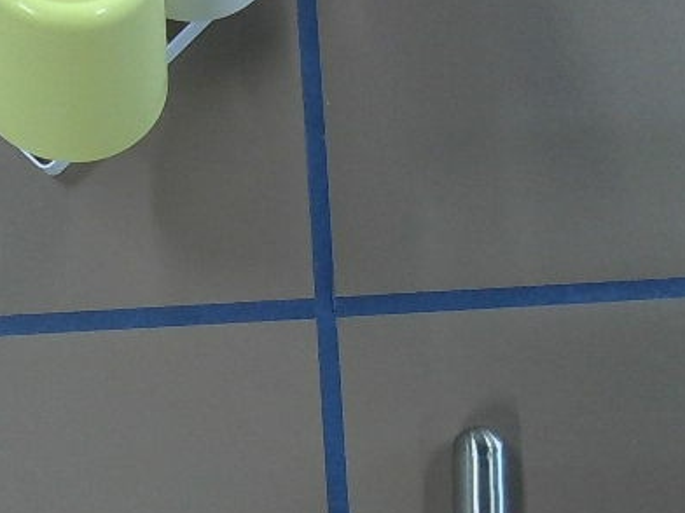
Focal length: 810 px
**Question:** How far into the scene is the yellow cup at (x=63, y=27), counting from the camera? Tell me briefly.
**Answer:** About 0.244 m.

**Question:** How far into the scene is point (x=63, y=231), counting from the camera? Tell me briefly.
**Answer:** About 0.385 m.

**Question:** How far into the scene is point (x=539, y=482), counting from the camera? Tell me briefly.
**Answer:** About 0.385 m.

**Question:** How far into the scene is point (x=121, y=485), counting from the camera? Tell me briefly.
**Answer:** About 0.369 m.

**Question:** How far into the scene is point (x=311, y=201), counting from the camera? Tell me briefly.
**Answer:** About 0.397 m.

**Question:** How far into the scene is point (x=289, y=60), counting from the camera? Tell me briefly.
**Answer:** About 0.407 m.

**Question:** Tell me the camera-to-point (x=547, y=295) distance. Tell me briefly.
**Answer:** Around 0.399 m.

